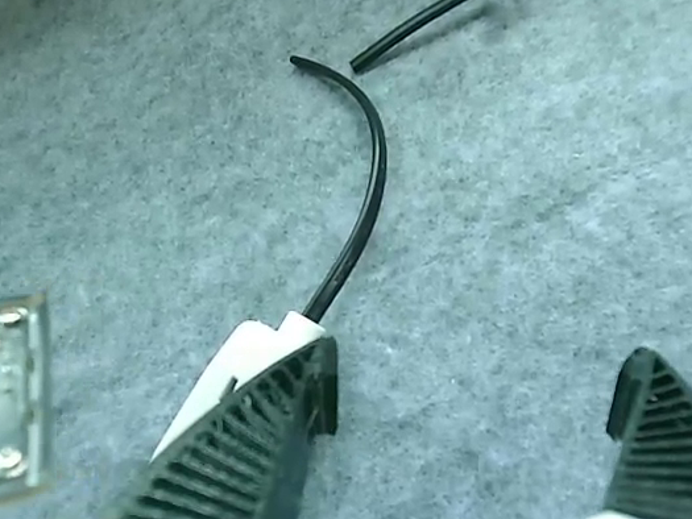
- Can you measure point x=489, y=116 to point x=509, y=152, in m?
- Approx. 0.015m.
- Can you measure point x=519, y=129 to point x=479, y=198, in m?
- Approx. 0.026m.
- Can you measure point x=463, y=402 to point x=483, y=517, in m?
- Approx. 0.027m.
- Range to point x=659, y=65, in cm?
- Approx. 16.8cm.
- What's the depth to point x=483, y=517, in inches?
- Approx. 5.5in.
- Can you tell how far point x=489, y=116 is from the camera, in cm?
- Approx. 18.3cm.
